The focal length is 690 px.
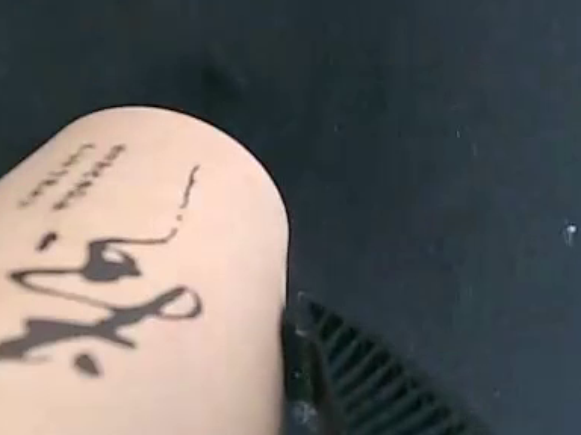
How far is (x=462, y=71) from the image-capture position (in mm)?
229

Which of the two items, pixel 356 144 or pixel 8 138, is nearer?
pixel 8 138

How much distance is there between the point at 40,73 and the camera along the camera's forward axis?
0.18 meters

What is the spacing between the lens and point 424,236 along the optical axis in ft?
0.77

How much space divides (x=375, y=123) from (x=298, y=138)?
2.7 cm

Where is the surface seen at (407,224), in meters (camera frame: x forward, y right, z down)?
(0.233, 0.040, 0.002)

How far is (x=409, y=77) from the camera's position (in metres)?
0.23

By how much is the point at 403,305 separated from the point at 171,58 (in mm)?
113

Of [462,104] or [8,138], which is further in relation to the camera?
[462,104]

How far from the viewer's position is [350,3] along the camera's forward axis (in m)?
0.22

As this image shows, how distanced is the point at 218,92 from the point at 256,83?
0.01 metres

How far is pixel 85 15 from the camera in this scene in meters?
0.19

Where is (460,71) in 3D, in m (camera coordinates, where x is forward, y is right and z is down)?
(0.230, 0.058, -0.049)

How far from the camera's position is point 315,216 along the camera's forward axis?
0.723ft

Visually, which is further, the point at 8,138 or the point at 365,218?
the point at 365,218

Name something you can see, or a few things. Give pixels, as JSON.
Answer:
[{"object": "paper cup", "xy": [91, 342]}]

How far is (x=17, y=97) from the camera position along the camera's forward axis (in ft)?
0.59

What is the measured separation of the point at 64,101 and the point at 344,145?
8.5cm
